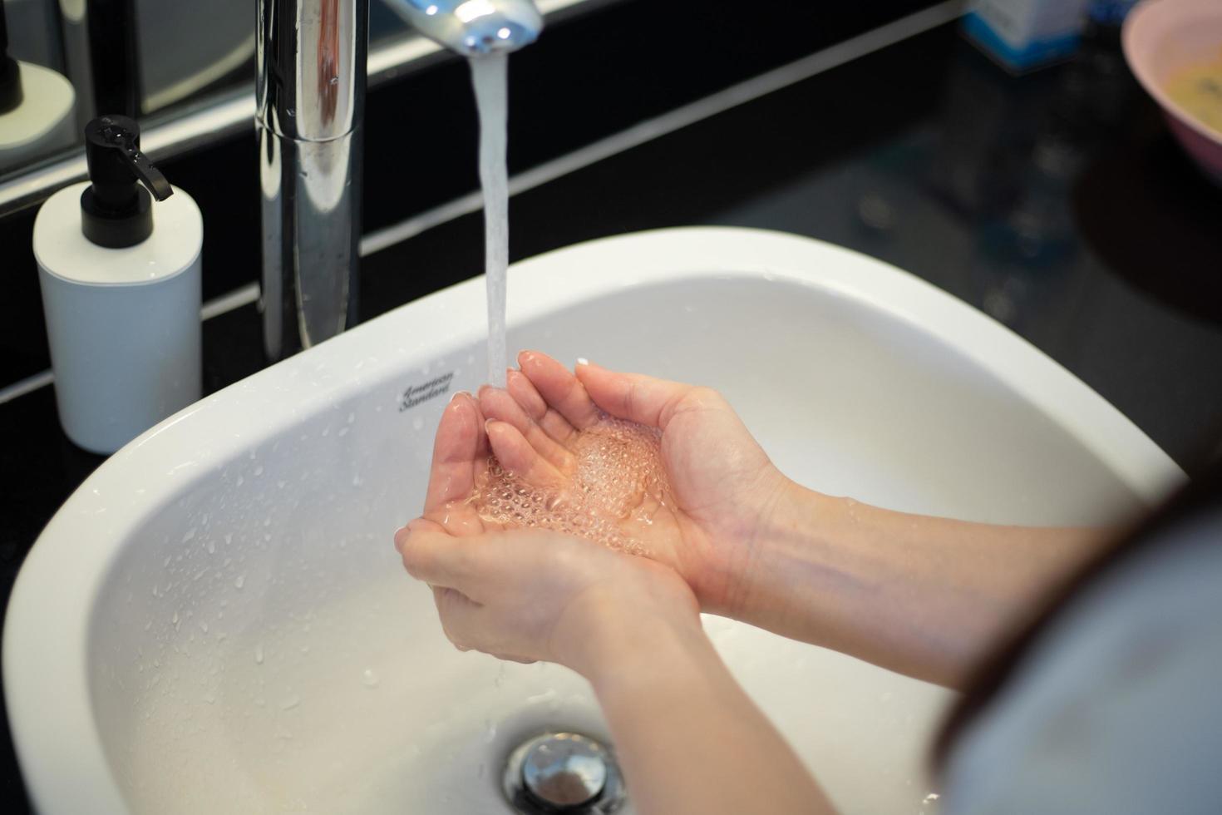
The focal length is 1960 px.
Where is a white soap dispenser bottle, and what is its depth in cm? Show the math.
Position in the image: (120, 292)
Endpoints: (117, 116), (120, 447)
Apparent span = √((120 - 117)² + (447 - 116)²) = 331 px
True span ≈ 16.5 cm
Distance = focal length · true span / apparent span = 1960 · 16.5 / 331 = 97.7 cm
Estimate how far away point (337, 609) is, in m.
1.052
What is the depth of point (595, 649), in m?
0.902
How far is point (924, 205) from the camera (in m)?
1.331
